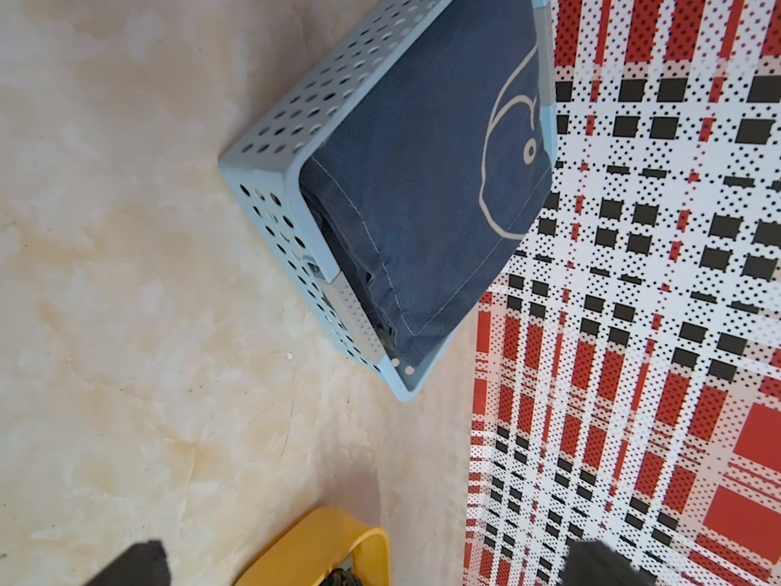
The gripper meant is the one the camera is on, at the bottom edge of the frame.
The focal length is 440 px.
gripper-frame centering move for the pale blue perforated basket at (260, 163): left by 0.054 m and up by 0.053 m
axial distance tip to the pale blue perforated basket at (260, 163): 0.176 m
